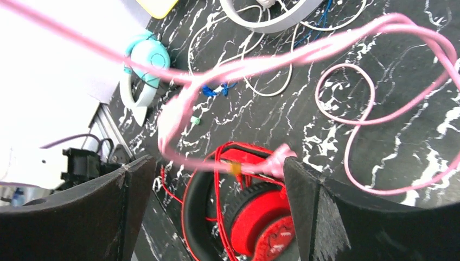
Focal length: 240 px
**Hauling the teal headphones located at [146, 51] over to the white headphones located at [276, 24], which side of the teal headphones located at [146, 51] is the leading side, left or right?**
right

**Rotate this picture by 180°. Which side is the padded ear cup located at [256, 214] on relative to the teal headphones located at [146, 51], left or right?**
left

